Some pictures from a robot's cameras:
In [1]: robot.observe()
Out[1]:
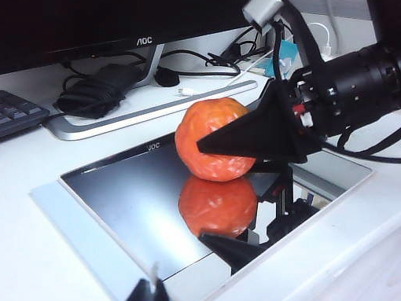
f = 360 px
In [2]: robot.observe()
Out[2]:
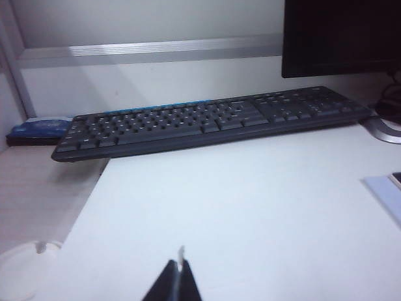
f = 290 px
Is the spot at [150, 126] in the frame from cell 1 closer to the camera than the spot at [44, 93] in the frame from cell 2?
Yes
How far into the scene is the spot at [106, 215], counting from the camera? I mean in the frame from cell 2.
11.6 in
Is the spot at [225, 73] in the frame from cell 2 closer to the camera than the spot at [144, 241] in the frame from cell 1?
No
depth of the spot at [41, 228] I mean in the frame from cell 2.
13.8 in
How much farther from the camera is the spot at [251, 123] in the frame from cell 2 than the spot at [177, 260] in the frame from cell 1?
6.1 in
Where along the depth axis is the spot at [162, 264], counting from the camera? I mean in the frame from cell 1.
9.8 in
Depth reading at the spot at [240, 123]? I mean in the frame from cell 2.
16.2 in
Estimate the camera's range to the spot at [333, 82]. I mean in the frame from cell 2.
21.5 in
